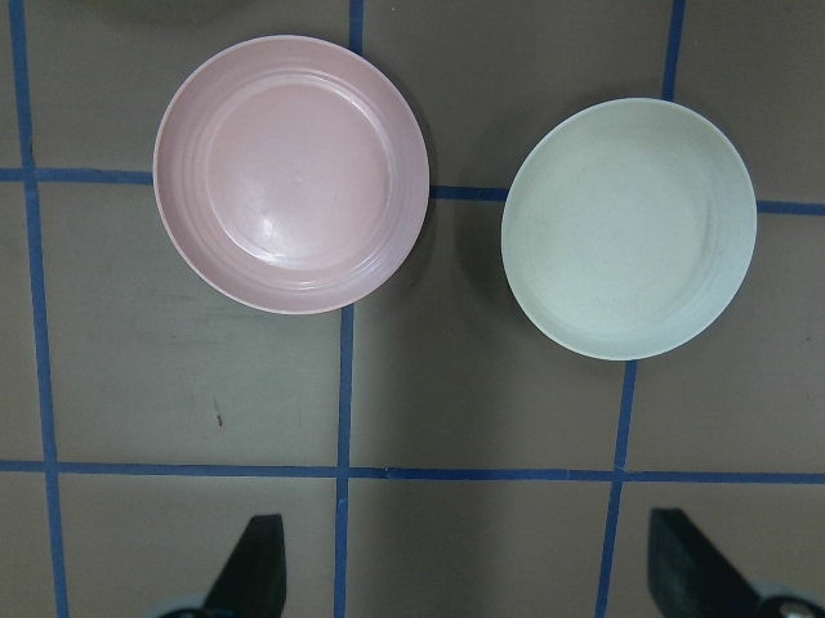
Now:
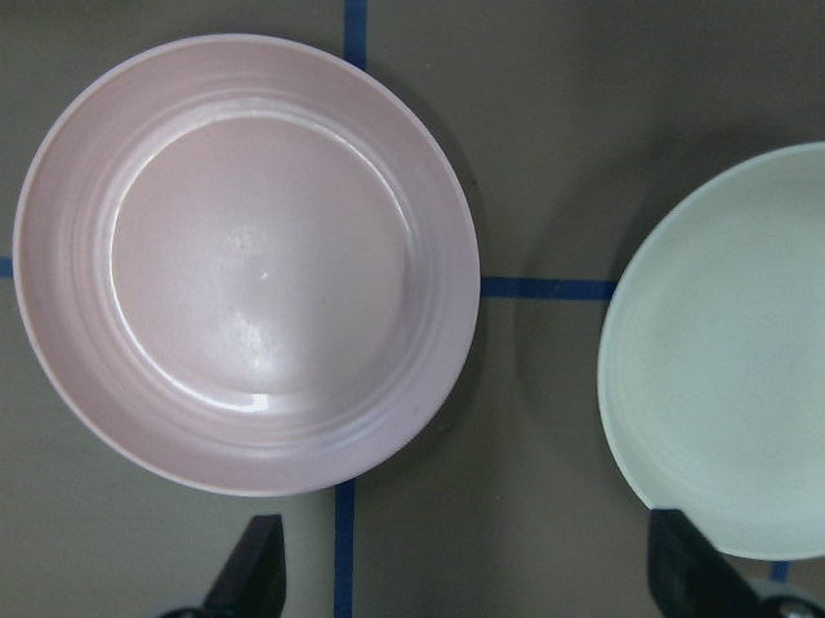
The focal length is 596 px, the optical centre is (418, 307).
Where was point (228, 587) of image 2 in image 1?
on the gripper
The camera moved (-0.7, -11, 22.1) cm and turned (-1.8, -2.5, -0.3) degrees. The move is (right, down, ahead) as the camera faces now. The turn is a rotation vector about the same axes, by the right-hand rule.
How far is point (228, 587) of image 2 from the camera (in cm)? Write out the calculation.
In image 1: it moves with the camera, so can't triangulate
Estimated depth ≈ 11.4 cm
